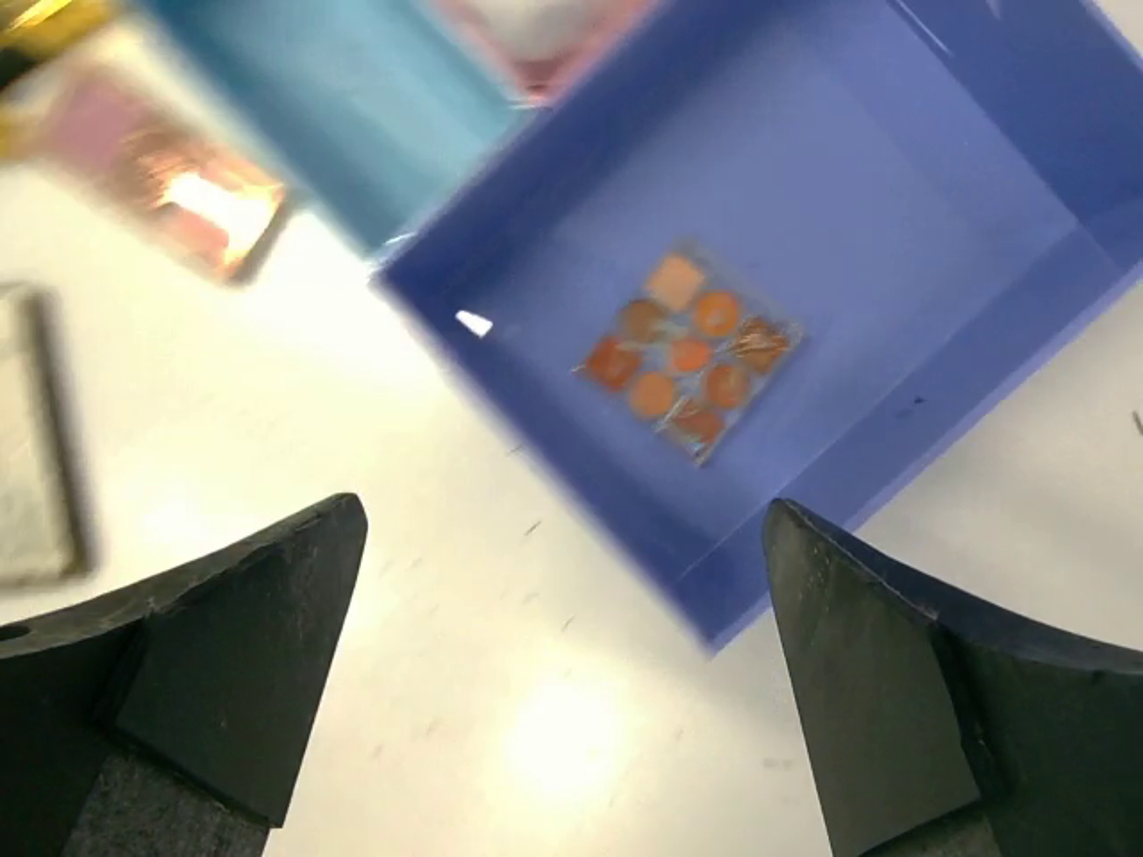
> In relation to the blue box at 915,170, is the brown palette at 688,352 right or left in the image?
left
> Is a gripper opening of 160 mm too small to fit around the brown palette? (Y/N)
N
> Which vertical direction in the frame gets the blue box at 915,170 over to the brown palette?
down
